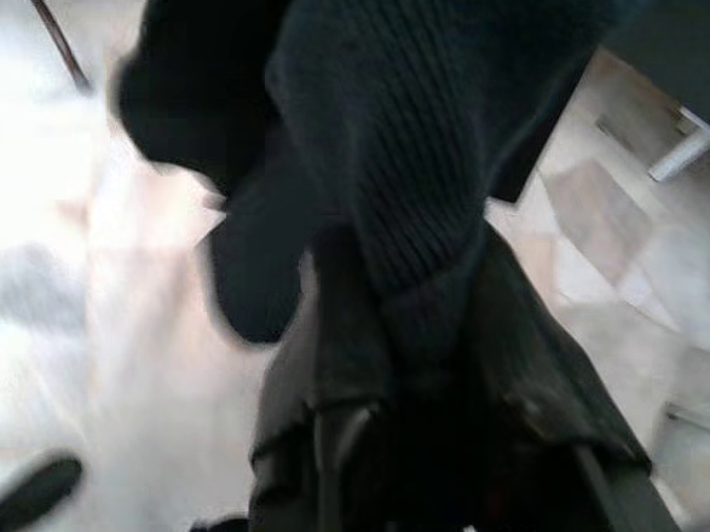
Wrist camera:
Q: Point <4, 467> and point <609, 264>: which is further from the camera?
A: It would be point <609, 264>.
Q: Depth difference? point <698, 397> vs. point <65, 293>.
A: About 174 millimetres.
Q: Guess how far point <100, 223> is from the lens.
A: That's 820 millimetres.
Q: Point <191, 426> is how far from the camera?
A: Point <191, 426> sits about 714 millimetres away.
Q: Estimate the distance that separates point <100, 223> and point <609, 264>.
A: They're about 981 millimetres apart.
